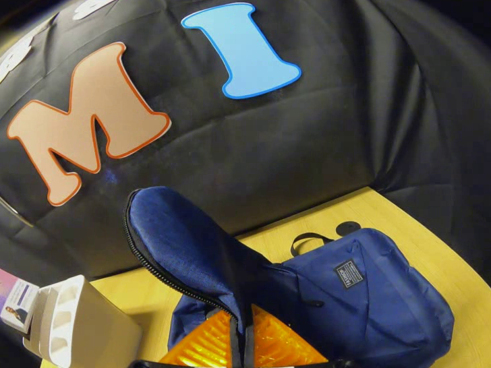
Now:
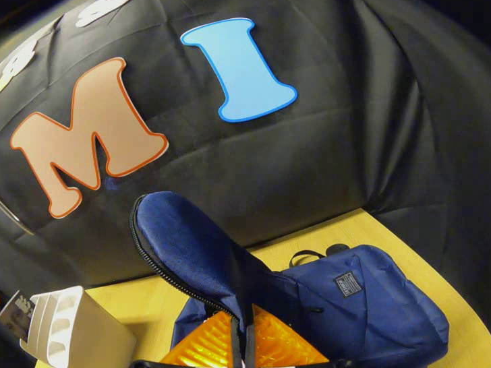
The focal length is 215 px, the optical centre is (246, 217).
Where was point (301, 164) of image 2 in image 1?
[307, 141]
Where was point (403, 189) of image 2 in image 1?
[409, 169]
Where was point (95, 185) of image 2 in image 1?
[95, 168]
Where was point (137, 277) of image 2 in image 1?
[139, 266]
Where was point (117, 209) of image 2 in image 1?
[118, 192]
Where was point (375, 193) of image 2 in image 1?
[382, 171]
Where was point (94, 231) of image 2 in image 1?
[95, 218]
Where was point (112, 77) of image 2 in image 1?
[112, 61]
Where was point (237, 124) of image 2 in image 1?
[241, 101]
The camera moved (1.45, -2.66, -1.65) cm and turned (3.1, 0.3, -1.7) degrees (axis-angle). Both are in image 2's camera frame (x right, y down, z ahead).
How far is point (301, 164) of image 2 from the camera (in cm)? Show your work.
Match in image 1: (307, 141)
Lens distortion: too large to triangulate
Estimated depth ≈ 46.3 cm
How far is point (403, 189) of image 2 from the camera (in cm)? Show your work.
Match in image 1: (409, 169)
Lens distortion: too large to triangulate
Estimated depth ≈ 51.8 cm
